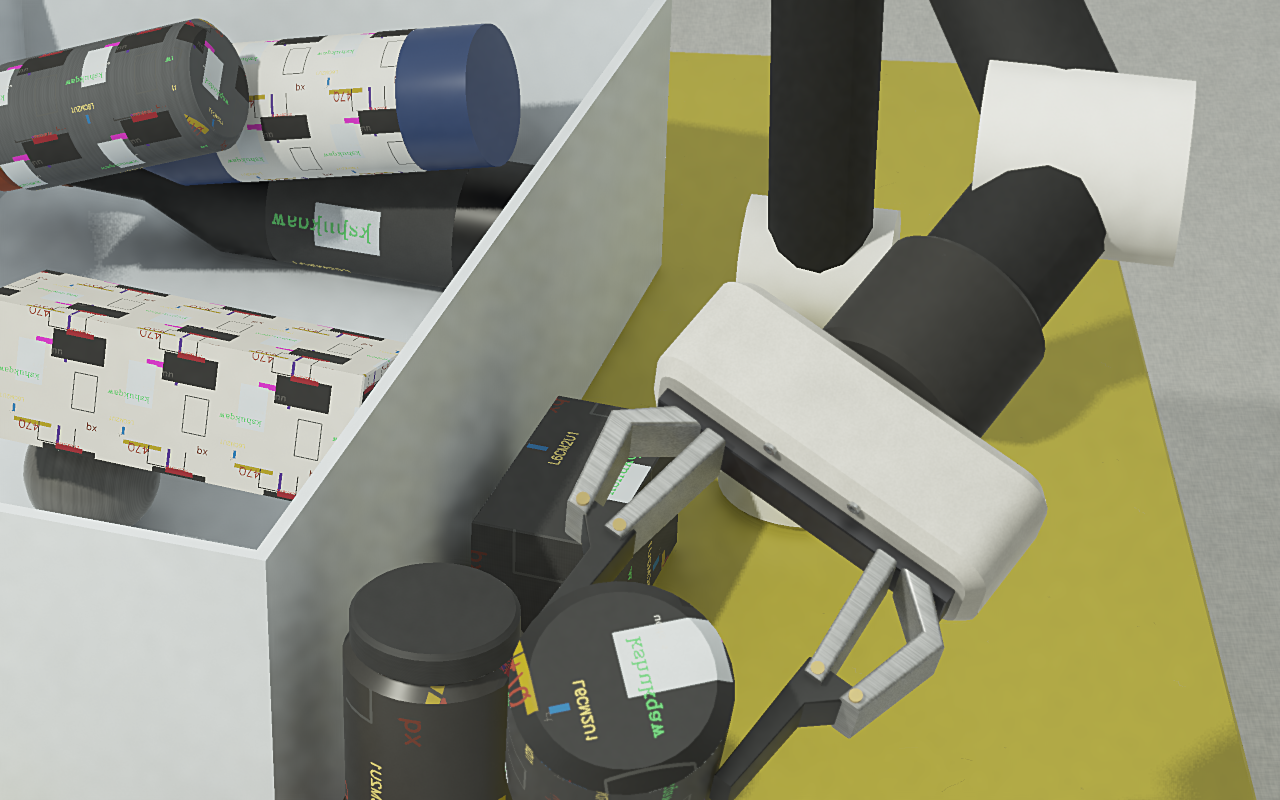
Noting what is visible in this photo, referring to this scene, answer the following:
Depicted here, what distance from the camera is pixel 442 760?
1139mm

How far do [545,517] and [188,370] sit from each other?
0.174m

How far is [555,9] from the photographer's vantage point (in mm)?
1631

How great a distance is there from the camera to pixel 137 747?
3.855 ft

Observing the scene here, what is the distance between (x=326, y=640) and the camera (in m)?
1.200

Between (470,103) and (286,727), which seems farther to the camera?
(470,103)

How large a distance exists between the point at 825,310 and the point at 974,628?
16.8 cm

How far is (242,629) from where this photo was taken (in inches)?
44.51

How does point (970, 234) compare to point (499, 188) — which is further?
point (499, 188)

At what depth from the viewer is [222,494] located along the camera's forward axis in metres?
1.462

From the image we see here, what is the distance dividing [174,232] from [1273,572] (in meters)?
1.269

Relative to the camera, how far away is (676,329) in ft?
5.366

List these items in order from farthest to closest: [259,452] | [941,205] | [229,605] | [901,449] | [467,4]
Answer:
1. [941,205]
2. [467,4]
3. [259,452]
4. [229,605]
5. [901,449]

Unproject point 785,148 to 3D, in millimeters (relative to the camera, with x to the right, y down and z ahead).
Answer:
(67, -116, 1352)

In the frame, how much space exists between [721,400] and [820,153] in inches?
15.71

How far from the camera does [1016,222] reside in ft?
3.267

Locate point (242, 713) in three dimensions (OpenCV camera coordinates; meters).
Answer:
(-0.157, 0.124, 1.151)
